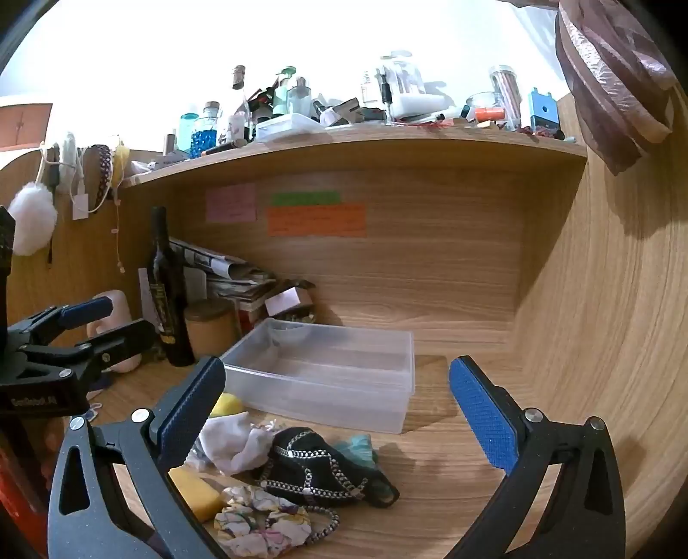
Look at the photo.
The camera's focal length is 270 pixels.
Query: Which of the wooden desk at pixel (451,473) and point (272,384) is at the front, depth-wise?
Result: wooden desk at pixel (451,473)
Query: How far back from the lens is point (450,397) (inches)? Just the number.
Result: 14
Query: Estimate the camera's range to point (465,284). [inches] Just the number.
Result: 19
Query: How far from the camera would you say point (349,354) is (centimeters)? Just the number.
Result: 44
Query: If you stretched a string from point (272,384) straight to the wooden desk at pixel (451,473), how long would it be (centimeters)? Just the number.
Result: 24
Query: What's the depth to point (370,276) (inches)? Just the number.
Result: 20
